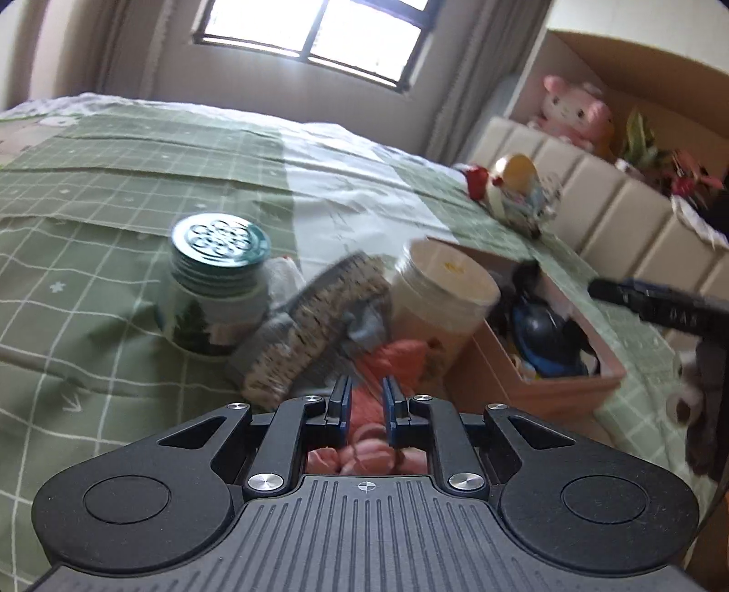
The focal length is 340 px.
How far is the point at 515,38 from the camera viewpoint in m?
1.605

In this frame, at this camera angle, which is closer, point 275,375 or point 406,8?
point 275,375

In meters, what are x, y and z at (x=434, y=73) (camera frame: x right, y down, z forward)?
(0.435, -1.472, 1.817)

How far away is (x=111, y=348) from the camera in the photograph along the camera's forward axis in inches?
7.20

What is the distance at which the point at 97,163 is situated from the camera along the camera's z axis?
375 millimetres

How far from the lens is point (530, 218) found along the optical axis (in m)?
0.834

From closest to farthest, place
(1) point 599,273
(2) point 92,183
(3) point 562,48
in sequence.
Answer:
(2) point 92,183 < (1) point 599,273 < (3) point 562,48

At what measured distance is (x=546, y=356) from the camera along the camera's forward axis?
0.967 feet

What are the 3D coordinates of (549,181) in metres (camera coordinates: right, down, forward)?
(0.492, -0.324, 0.785)

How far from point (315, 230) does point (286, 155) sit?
0.335 m

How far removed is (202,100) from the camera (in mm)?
1553

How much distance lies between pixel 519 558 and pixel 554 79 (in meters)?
1.682

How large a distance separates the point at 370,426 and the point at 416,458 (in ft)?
0.106

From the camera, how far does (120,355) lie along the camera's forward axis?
0.185m

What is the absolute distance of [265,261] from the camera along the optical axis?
20.6 cm

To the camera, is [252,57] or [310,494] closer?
[310,494]

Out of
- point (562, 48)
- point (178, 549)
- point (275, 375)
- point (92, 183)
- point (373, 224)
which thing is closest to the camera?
point (178, 549)

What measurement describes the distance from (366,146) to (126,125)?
754mm

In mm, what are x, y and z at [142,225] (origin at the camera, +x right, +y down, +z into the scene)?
(-235, -79, 296)

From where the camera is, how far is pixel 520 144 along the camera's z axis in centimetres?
114.2

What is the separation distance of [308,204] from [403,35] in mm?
1995

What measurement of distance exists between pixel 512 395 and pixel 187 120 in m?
0.908

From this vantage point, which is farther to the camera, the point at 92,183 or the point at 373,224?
the point at 373,224
